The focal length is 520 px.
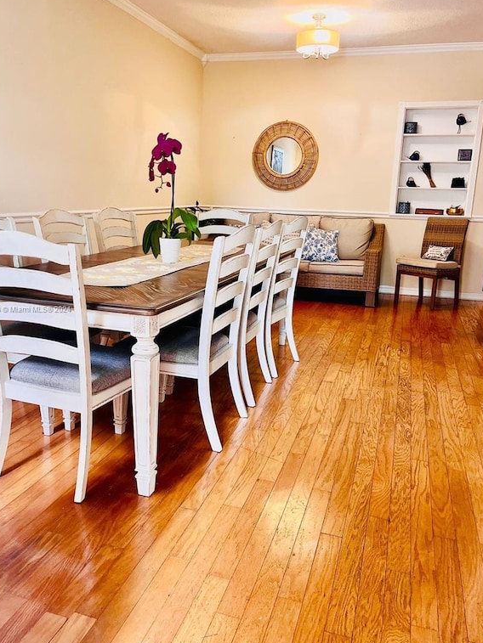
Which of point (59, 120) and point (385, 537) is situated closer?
point (385, 537)

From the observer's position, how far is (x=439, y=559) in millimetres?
1726

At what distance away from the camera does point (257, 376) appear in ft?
11.0

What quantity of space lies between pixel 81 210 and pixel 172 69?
7.31ft

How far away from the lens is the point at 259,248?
275 centimetres

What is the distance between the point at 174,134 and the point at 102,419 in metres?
3.89

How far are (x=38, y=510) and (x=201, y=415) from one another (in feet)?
3.41

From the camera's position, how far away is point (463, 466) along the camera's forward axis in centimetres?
231

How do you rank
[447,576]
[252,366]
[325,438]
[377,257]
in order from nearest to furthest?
[447,576], [325,438], [252,366], [377,257]

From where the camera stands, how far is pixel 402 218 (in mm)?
5825

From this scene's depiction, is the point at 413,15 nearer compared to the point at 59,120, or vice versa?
the point at 59,120

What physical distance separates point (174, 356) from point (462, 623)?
1.39 m

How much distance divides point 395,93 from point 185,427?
184 inches

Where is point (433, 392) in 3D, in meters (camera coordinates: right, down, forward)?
(1.16, 0.43, 3.15)

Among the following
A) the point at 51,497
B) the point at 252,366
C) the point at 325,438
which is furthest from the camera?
the point at 252,366

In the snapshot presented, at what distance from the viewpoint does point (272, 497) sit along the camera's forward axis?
204 cm

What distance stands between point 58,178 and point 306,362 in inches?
89.2

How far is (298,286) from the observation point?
5.56 meters

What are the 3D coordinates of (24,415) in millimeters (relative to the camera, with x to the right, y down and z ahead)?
(-1114, 483, 2637)

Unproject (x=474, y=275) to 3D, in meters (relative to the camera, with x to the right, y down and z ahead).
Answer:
(2.58, -0.51, 5.75)

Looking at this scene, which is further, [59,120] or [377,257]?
[377,257]

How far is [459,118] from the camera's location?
545 cm

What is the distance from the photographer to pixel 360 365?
3598 millimetres
